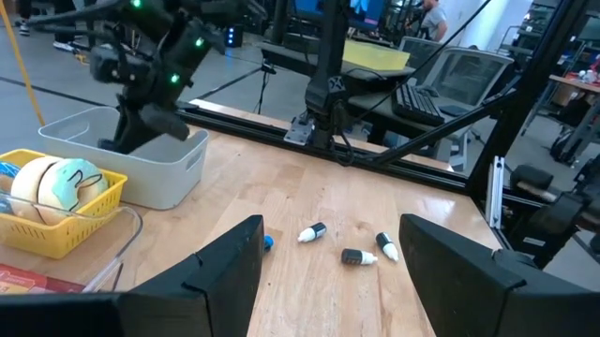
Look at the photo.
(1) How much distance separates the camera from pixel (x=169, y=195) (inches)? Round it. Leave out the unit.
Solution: 17
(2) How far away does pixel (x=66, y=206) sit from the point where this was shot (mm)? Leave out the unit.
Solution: 319
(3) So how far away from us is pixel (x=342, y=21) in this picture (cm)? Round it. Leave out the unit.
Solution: 57
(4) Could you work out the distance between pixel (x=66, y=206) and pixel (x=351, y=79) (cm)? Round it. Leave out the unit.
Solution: 87
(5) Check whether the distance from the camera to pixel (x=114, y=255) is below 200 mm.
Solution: No
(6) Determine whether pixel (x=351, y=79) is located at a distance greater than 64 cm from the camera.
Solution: Yes
